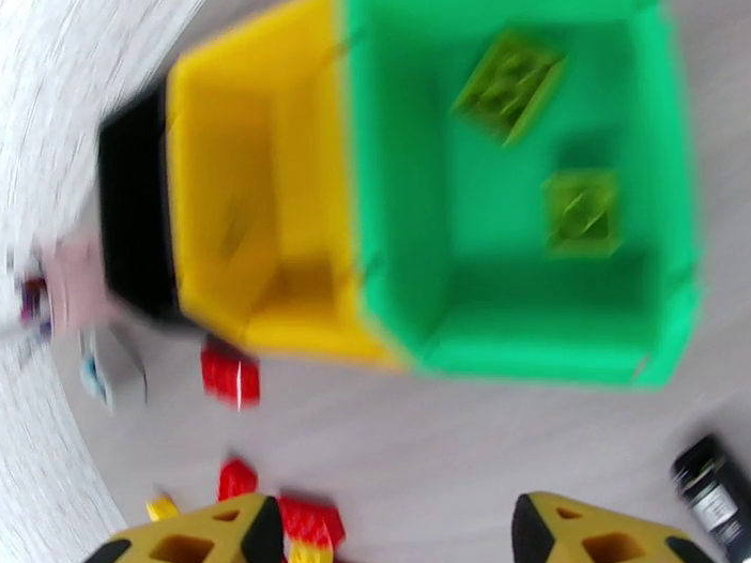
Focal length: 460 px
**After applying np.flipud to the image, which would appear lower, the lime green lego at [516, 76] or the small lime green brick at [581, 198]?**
the lime green lego

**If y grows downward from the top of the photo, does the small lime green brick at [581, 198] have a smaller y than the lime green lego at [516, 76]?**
no

